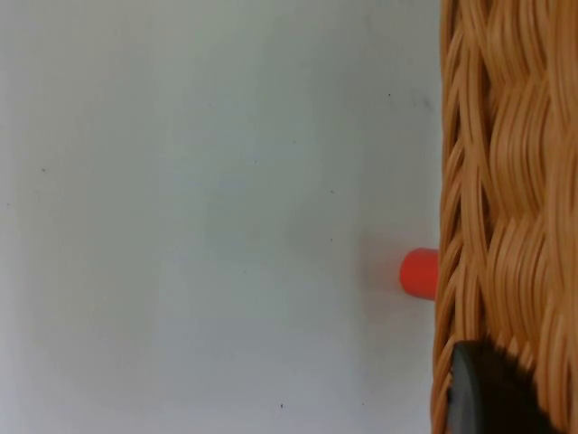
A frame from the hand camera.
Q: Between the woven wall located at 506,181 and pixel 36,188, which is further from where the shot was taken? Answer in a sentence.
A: Between the woven wall located at 506,181 and pixel 36,188, the one that lies farther from the camera is pixel 36,188.
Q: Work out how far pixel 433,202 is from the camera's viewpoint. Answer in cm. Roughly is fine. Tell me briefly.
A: Pixel 433,202 sits 33 centimeters from the camera.
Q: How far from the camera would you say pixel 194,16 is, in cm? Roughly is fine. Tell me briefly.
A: In camera coordinates, pixel 194,16 has a depth of 26 centimeters.
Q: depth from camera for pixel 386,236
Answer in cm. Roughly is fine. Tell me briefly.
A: The camera sees pixel 386,236 at a depth of 32 centimeters.
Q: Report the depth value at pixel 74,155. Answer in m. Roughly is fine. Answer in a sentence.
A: The estimated depth of pixel 74,155 from the camera is 0.24 meters.
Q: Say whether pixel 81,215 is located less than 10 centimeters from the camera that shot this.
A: Nope.
